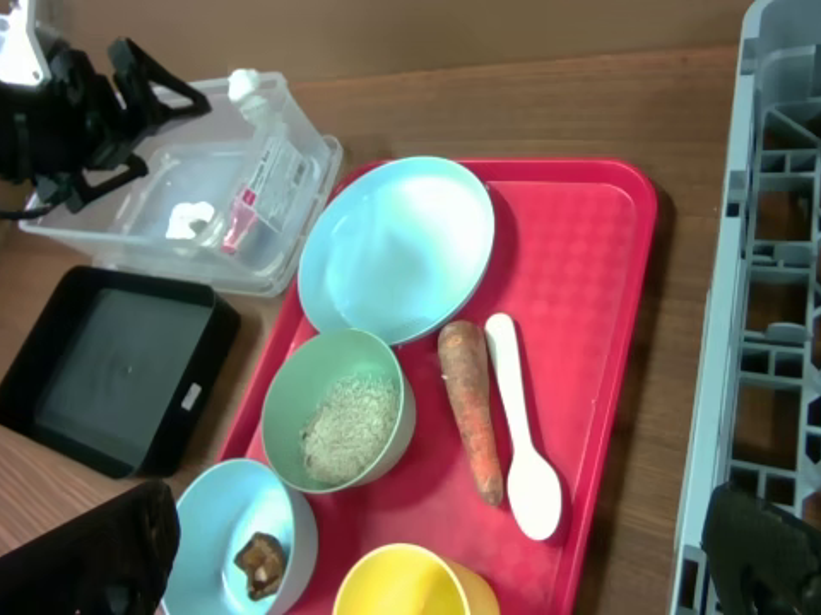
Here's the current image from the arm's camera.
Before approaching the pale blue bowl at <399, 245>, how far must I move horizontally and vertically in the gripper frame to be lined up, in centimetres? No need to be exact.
Left 4 centimetres / down 8 centimetres.

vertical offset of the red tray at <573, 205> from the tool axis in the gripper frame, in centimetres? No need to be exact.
Down 4 centimetres.

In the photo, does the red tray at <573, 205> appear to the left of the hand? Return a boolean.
False

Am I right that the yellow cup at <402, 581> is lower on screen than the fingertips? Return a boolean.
True.

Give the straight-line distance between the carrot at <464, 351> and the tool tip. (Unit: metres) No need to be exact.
Approx. 0.29 metres.

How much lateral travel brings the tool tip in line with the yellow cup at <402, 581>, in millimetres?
Left 22 millimetres.

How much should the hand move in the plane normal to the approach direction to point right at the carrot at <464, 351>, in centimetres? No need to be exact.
Right 1 centimetre / down 12 centimetres.

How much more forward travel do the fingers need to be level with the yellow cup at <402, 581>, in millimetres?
Approx. 147 millimetres.

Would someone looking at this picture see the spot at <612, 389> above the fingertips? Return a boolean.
True.

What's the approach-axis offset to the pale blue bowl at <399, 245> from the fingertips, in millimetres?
Approx. 395 millimetres.

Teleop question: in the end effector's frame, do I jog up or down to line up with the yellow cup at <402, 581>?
Down.

